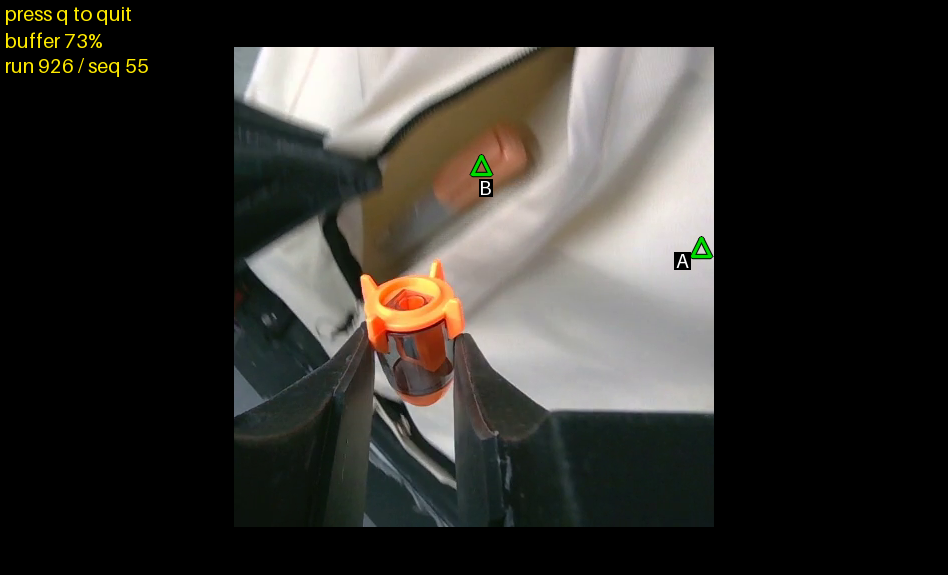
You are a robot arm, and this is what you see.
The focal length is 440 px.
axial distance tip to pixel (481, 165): 3.3 in.
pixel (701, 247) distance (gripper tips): 4.4 in.
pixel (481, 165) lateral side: Right.
